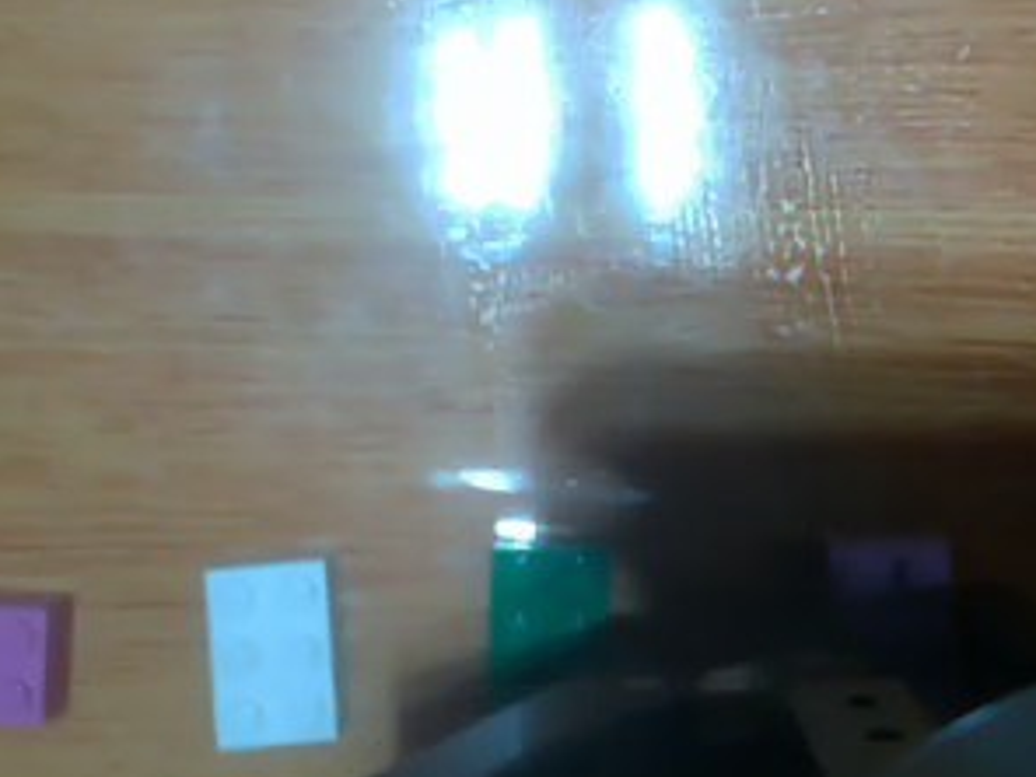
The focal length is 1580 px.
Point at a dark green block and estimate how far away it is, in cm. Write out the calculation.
Position in the image: (547, 600)
Edge pixels: (491, 593), (610, 593)
Size in pixels = 610 - 491 = 119 px
Actual size ≈ 1.6 cm
Distance = focal length · actual size / size in pixels = 1580 · 1.6 / 119 = 21.2 cm
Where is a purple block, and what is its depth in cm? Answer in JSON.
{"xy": [890, 568], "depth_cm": 21.7}
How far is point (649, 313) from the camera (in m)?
0.223
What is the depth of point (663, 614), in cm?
22.4
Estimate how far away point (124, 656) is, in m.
0.223
